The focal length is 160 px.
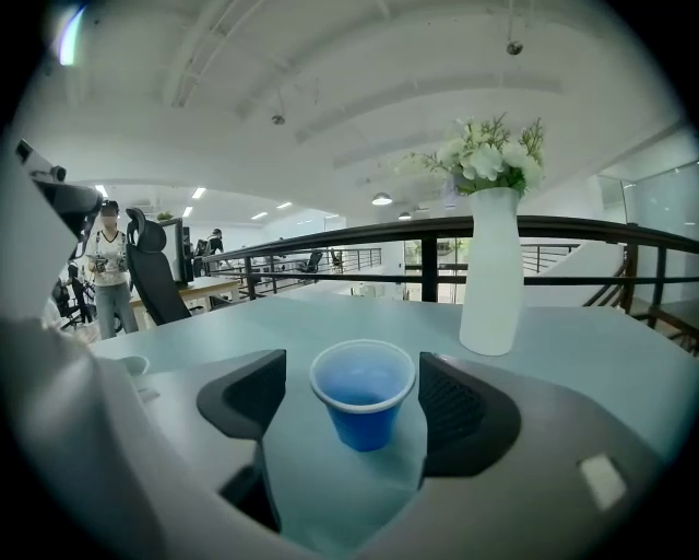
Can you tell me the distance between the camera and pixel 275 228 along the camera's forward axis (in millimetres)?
6340

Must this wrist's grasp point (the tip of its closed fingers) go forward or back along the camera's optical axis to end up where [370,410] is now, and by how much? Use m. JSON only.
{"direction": "back", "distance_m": 0.040}

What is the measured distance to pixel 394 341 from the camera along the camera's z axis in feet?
0.919

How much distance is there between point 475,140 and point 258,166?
4.198 m

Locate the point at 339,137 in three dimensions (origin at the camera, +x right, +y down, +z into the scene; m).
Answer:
(-0.293, -3.188, 3.226)

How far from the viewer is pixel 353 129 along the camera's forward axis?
2998mm

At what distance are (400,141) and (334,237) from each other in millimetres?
4253

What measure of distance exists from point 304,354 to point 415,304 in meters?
0.337

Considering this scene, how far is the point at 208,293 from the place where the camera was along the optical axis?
3.087ft

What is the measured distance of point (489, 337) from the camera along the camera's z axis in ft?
0.628

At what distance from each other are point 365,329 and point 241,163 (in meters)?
4.010

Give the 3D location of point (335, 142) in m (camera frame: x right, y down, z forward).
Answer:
(-0.387, -3.201, 3.426)

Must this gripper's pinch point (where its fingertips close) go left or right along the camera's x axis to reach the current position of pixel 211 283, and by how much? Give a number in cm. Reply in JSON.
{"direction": "left", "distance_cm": 106.0}

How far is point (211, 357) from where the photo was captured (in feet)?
0.759

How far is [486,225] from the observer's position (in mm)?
196

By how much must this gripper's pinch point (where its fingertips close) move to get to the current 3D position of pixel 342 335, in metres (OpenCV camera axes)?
(-0.012, 0.072, 0.215)

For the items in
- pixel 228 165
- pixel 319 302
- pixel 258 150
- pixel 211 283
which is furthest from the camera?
pixel 258 150

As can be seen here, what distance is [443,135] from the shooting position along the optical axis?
2.922 m

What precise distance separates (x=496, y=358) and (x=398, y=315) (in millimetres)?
237

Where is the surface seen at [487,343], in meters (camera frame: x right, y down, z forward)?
(0.202, 0.105, 0.193)

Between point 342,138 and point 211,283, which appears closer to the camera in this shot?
point 211,283

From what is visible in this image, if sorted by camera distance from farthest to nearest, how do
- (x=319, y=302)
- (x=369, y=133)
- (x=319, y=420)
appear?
(x=369, y=133) > (x=319, y=302) > (x=319, y=420)

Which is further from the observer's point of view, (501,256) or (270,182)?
(270,182)

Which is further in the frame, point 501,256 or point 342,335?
point 342,335

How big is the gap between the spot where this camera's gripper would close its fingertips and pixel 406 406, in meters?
0.118

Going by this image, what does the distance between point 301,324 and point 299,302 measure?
7.43 inches

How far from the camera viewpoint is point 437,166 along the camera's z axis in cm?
21.3
